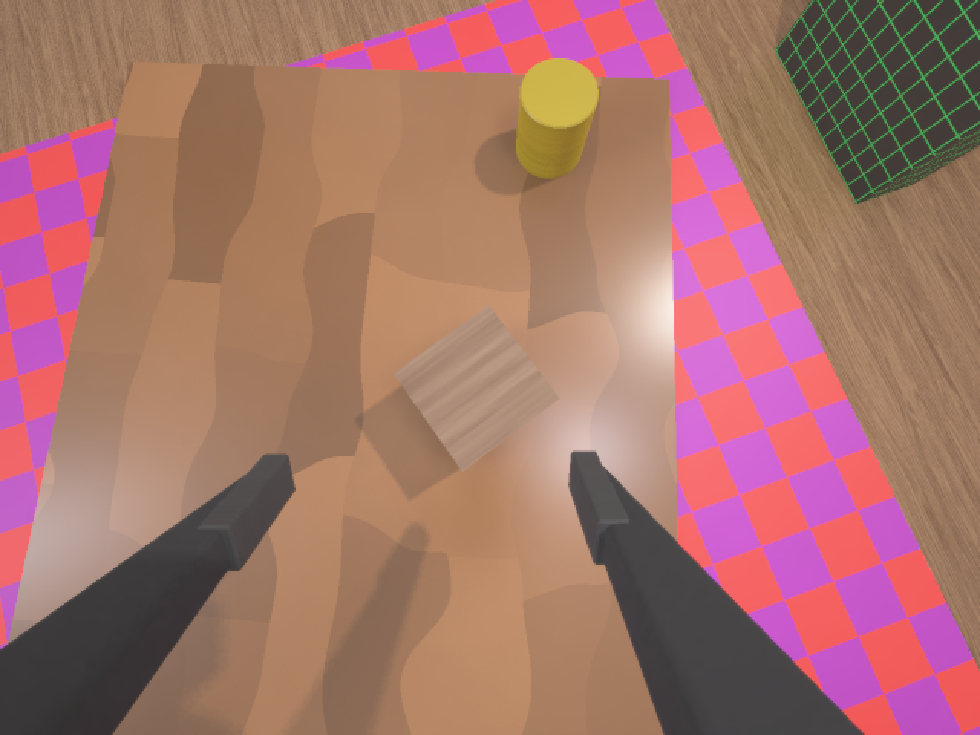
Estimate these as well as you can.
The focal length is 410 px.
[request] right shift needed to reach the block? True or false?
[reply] true
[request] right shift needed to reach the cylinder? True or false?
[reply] true
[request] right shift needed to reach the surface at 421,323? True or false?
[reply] false
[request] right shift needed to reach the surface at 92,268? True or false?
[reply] false
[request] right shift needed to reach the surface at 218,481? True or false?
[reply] false
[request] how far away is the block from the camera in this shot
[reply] 16.3 centimetres
